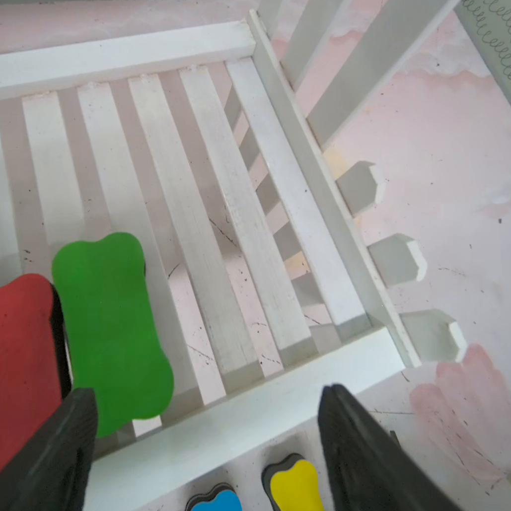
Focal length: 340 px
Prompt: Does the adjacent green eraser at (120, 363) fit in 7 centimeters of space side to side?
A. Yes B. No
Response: A. Yes

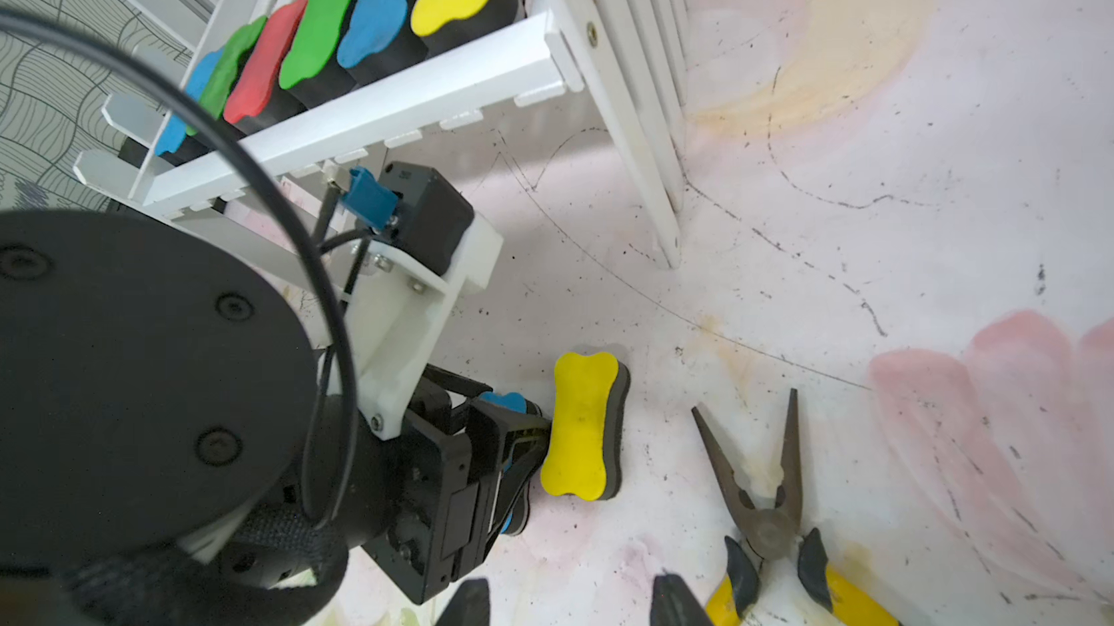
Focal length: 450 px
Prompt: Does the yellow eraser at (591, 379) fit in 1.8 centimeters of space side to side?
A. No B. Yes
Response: A. No

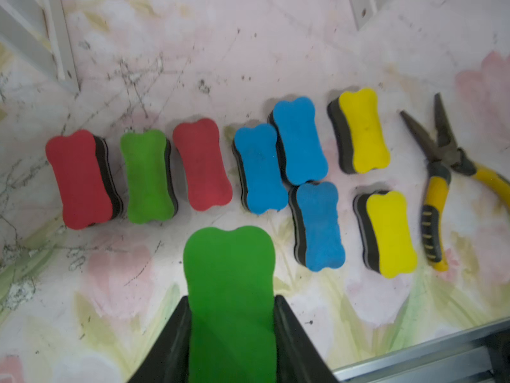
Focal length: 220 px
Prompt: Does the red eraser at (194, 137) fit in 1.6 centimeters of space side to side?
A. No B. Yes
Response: A. No

